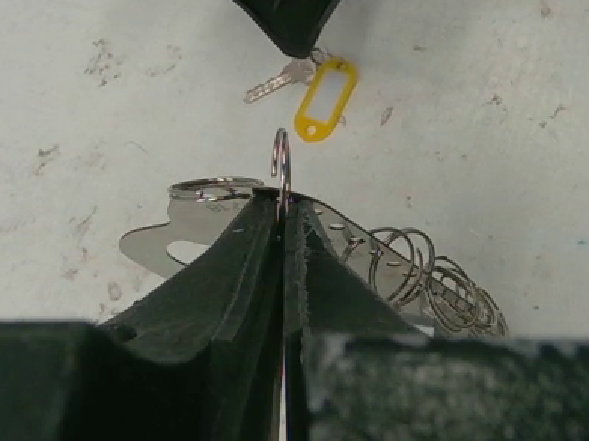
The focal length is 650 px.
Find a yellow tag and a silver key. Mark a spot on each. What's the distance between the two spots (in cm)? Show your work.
Yellow tag: pixel (320, 113), depth ≈ 34.6 cm
Silver key: pixel (297, 72), depth ≈ 36.2 cm
Difference across the image ≈ 2.6 cm
Depth difference = 36.2 - 34.6 = 1.6 cm
Total distance = sqrt(difference across the image^2 + depth difference^2) = sqrt(2.6^2 + 1.6^2) = 3.1 cm
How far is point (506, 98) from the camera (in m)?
0.316
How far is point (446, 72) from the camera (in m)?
0.333
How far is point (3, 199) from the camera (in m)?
0.391
